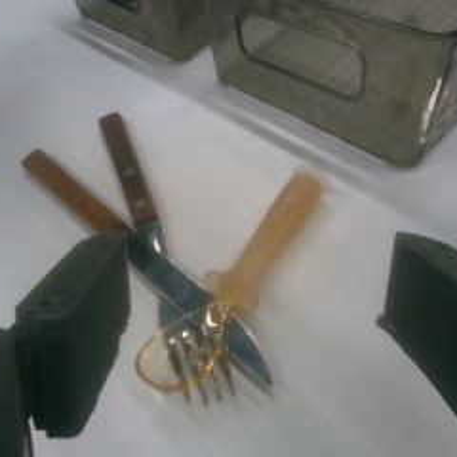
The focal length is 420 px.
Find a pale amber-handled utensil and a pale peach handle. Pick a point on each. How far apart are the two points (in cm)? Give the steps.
Pale amber-handled utensil: pixel (191, 337), depth ≈ 17.8 cm
Pale peach handle: pixel (233, 282), depth ≈ 18.3 cm
Difference across the image ≈ 2.9 cm
Depth difference = 18.3 − 17.8 = 0.5 cm
Total distance = √(difference across the image² + depth difference²) = √(2.9² + 0.5²) = 2.9 cm
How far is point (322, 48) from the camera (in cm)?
20.4
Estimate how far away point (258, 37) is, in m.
0.233
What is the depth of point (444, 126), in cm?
21.8
